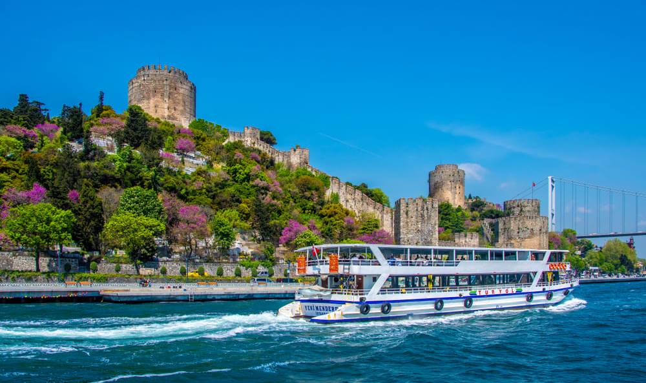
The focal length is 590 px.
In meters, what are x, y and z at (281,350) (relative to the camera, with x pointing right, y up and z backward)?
(-1.52, -5.80, -21.44)

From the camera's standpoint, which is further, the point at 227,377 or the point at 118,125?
the point at 118,125

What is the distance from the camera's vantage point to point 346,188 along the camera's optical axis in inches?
2813

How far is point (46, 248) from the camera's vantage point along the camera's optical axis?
4400 cm

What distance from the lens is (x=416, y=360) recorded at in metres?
20.8

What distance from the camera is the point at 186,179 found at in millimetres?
61812

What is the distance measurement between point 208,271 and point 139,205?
7.91 m

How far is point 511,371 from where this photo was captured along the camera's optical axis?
19.6 metres

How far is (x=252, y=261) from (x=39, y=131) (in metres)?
33.2

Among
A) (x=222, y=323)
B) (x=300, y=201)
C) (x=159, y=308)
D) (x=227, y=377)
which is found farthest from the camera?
(x=300, y=201)

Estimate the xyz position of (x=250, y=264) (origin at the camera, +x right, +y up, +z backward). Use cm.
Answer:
(-634, -637, -5122)

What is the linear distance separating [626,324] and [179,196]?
40.8 m

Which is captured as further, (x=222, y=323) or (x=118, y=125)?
(x=118, y=125)

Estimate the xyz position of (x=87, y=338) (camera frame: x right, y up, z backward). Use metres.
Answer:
(-8.97, -5.59, -22.38)

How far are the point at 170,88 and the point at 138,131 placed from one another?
49.9 ft

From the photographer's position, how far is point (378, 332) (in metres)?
25.9

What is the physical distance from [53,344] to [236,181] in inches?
1760

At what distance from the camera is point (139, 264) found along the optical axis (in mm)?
46188

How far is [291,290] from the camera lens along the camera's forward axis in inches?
1745

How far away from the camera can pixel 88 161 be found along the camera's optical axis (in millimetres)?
59719

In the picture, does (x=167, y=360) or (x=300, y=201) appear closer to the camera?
(x=167, y=360)

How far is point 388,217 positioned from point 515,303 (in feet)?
112

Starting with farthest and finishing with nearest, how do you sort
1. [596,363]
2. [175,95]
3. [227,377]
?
[175,95] > [596,363] > [227,377]
